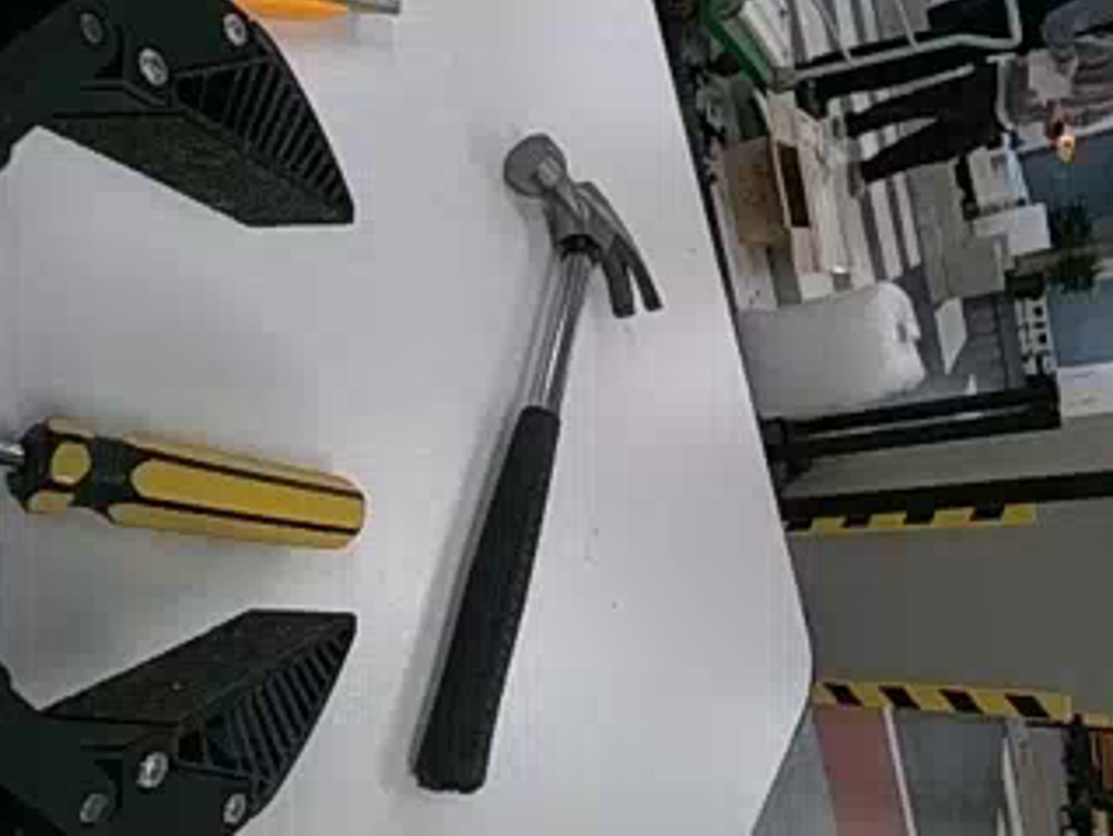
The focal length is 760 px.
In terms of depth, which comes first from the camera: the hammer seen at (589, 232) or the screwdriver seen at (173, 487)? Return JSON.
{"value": "screwdriver"}
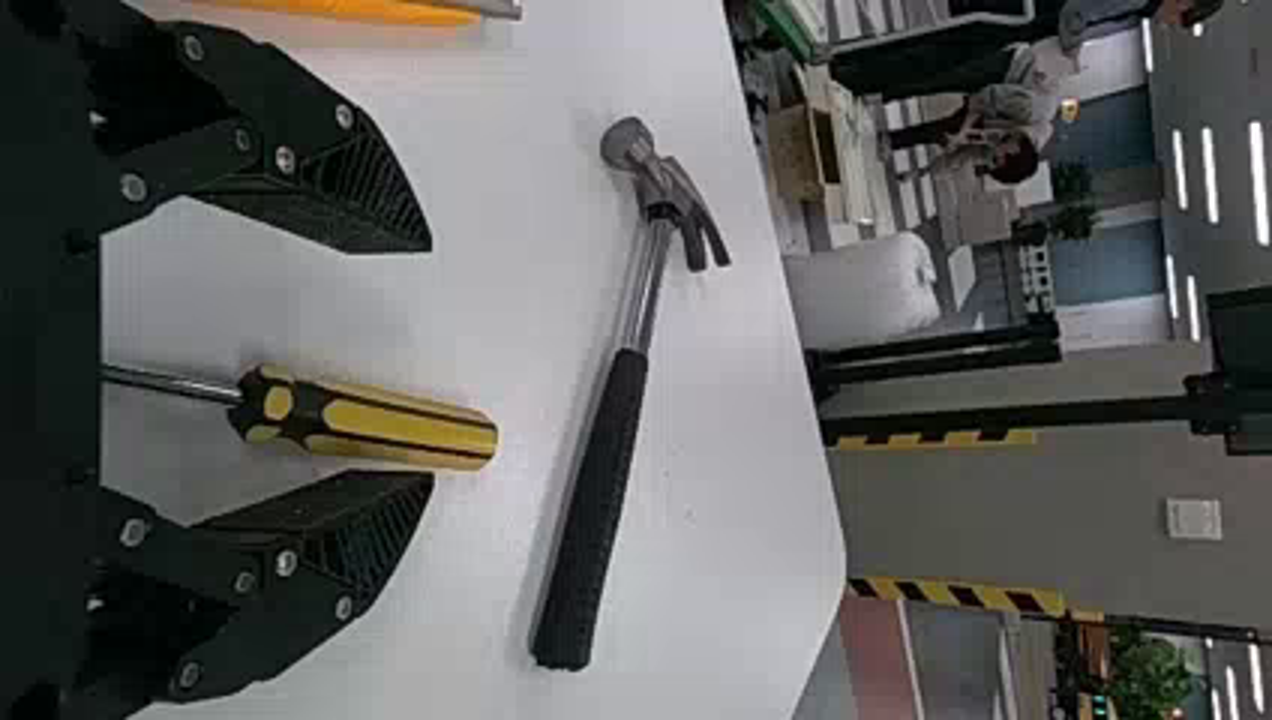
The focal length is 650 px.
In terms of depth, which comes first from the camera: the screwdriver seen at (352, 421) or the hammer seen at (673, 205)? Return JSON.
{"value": "screwdriver"}
